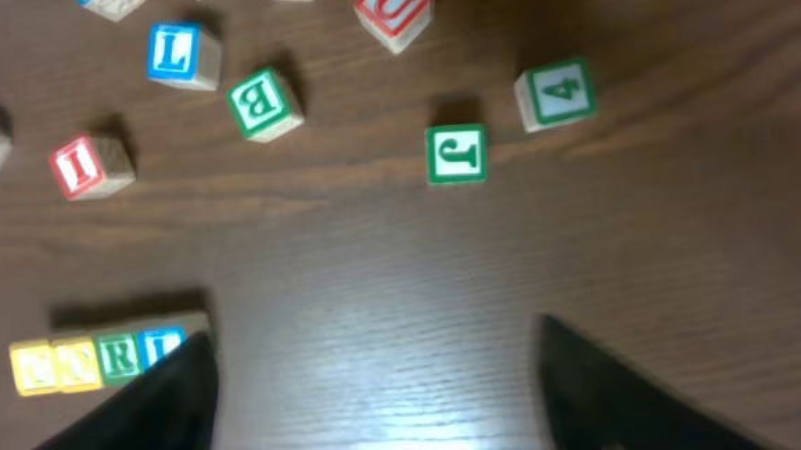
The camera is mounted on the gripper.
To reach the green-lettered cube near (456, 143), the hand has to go right.
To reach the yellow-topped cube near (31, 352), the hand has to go left.
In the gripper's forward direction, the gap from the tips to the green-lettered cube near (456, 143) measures 15.5 centimeters.
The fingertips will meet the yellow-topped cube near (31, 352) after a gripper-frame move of 20.9 centimeters to the left, 13.2 centimeters down and 14.0 centimeters forward.
